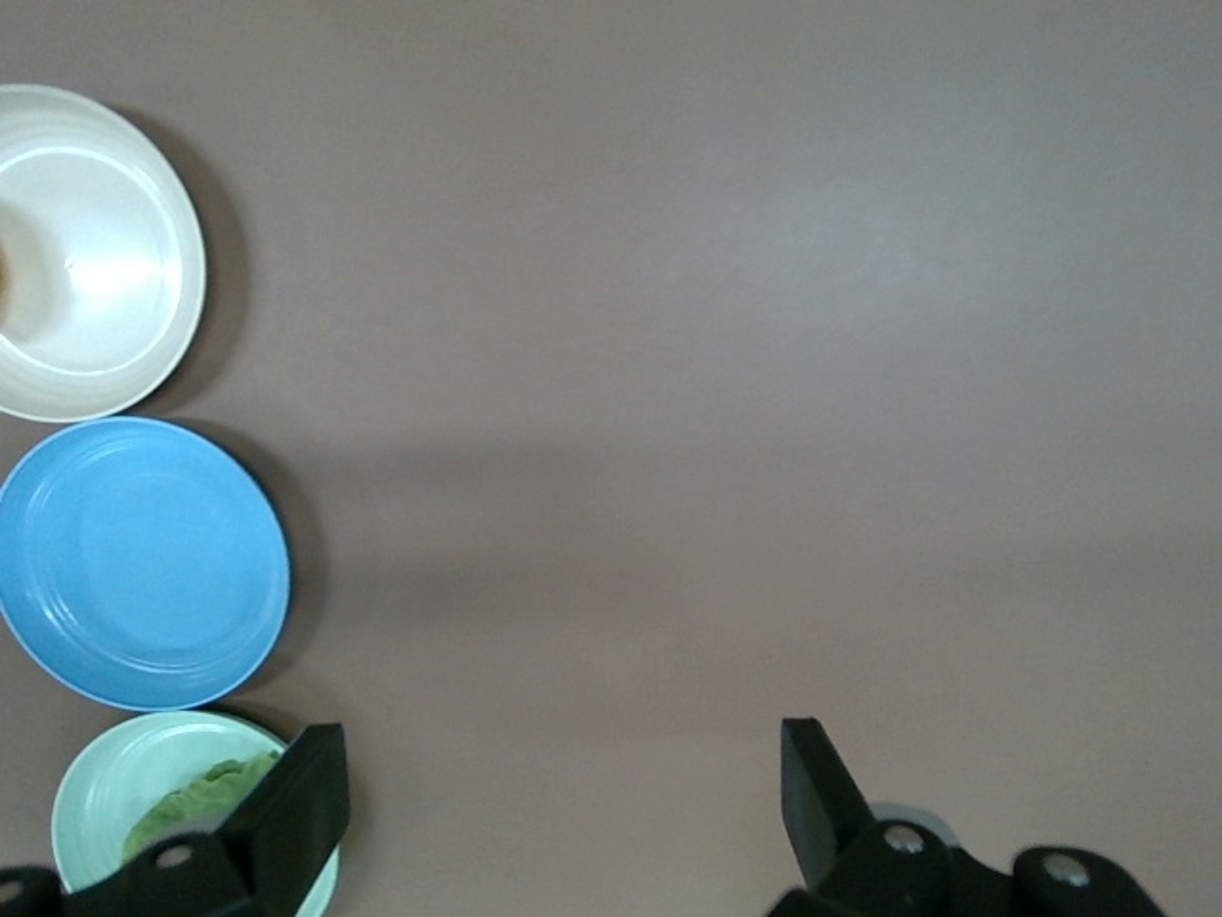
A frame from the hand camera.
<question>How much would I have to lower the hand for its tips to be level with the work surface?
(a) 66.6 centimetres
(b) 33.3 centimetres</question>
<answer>b</answer>
